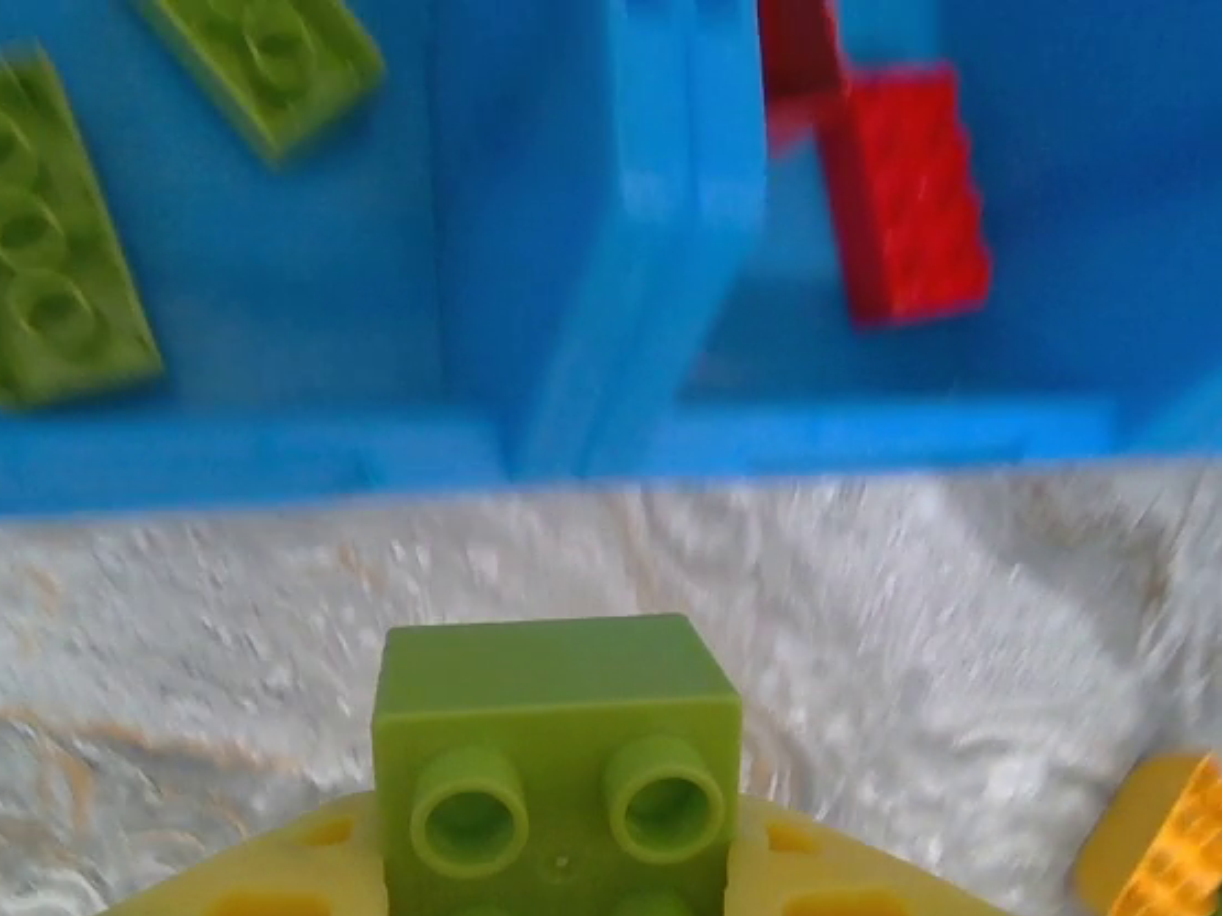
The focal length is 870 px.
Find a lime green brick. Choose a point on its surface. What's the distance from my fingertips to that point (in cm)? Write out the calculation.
Where the fingertips would meet: at (553, 854), depth ~ 9.3 cm
Lime green brick: at (558, 758), depth ~ 7.2 cm
Forward = object depth - fingertip depth = 7.2 - 9.3 = -2.1 cm
Right of the fingertips ~ 0.0 cm
Down from the fingertips ~ -1.6 cm
Distance = sqrt(forward**2 + right**2 + down**2) = sqrt((-2.1)**2 + 0.0**2 + (-1.6)**2) = 2.6 cm
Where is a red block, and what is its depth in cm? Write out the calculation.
Pixel: (895, 153)
Edge pixels: (883, 72), (925, 317)
Apparent span = sqrt((925 - 883)**2 + (317 - 72)**2) = 249 px
Physical span ~ 6.5 cm
Depth = focal length * physical span / apparent span = 870 * 6.5 / 249 = 22.7 cm
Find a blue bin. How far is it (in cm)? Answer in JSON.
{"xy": [401, 309], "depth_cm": 20.9}
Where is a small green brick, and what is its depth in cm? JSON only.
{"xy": [282, 64], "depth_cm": 18.3}
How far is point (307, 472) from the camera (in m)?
0.15
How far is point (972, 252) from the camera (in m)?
0.23
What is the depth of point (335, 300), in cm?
20.5
